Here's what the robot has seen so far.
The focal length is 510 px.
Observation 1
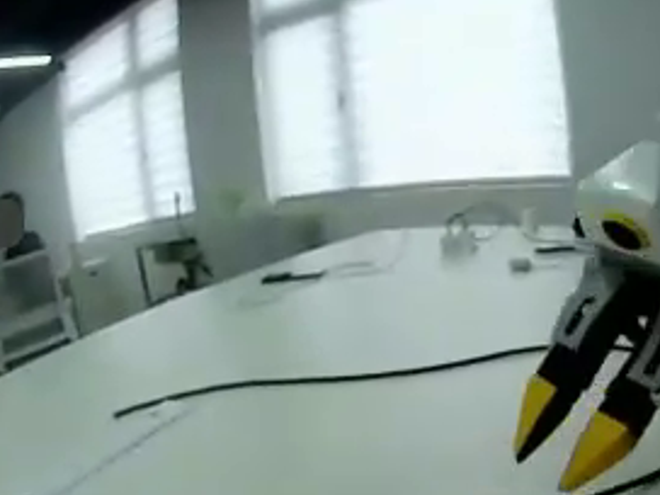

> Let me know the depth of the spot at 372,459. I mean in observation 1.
0.41 meters
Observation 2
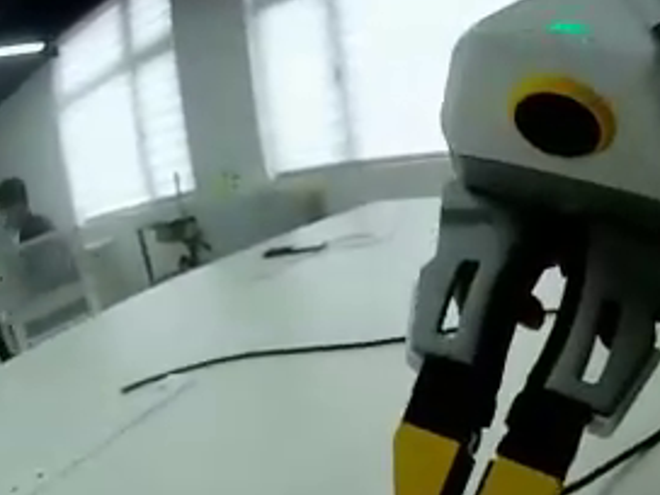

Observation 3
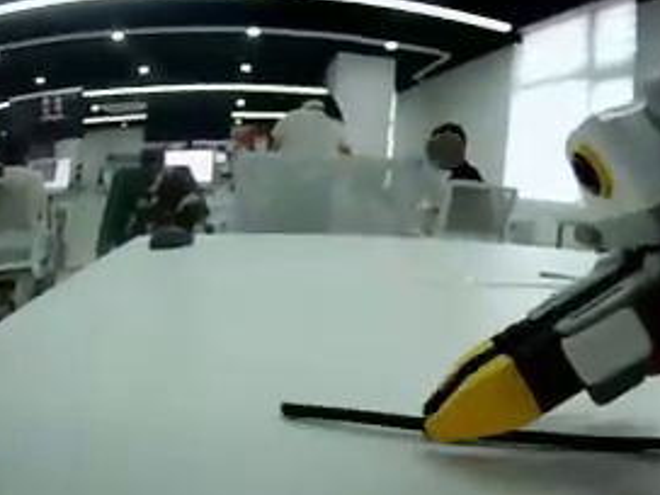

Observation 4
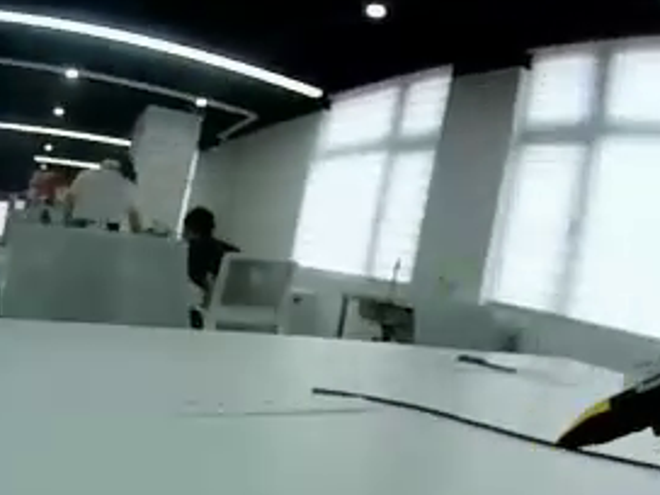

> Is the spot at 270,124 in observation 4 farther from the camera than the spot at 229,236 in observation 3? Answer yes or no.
yes
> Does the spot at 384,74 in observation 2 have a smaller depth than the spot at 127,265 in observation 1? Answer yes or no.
yes
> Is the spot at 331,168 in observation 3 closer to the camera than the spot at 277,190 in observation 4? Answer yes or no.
yes
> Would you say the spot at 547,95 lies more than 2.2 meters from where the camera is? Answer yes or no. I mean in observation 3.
yes
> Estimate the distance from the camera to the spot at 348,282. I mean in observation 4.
4.40 meters
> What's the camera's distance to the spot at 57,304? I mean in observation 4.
1.06 meters
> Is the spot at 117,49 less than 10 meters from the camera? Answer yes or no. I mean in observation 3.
yes
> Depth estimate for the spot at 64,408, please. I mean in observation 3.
0.25 meters
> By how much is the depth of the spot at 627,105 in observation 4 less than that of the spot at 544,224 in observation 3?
1.05 meters
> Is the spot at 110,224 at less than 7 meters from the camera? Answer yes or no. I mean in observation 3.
yes
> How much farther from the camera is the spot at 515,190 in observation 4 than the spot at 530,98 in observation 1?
0.90 meters
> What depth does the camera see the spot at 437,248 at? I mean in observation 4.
3.66 meters
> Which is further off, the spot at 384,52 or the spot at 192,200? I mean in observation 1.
the spot at 192,200
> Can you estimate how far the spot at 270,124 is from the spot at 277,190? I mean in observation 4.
1.04 meters
